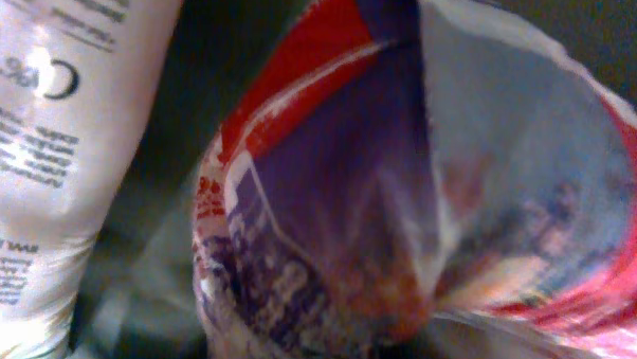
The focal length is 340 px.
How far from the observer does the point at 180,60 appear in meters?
0.07

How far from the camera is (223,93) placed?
74 mm

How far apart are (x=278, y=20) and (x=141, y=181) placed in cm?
4.8

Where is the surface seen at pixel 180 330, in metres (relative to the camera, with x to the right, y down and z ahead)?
(-0.044, 0.048, 0.110)

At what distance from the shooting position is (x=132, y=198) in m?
0.08

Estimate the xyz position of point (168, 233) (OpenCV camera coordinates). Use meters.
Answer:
(-0.039, 0.014, 0.089)

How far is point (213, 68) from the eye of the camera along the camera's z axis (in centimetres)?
7.1

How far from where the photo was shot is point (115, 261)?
0.09m

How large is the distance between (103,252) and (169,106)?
44 millimetres

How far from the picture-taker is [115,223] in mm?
83

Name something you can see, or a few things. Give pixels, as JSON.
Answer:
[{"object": "white printed tube", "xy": [51, 122]}]

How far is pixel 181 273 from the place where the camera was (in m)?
0.10

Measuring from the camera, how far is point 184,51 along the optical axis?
0.07 metres
